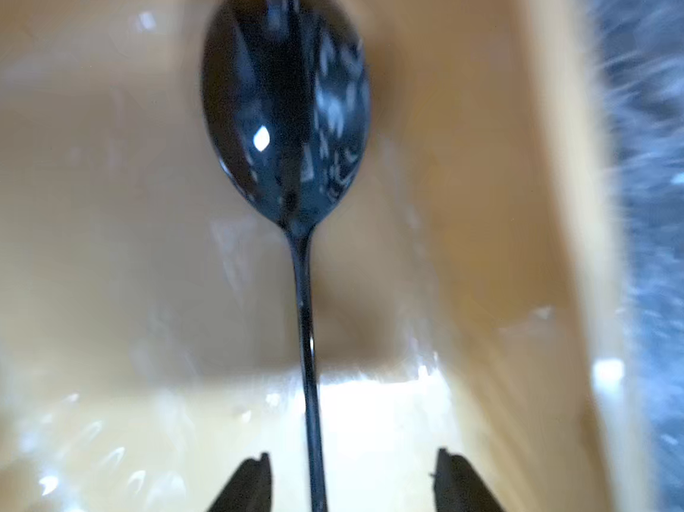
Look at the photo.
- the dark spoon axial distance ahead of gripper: 1.4 in.
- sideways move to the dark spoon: Left by 0.6 in.
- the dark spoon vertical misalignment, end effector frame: Up by 3.2 in.
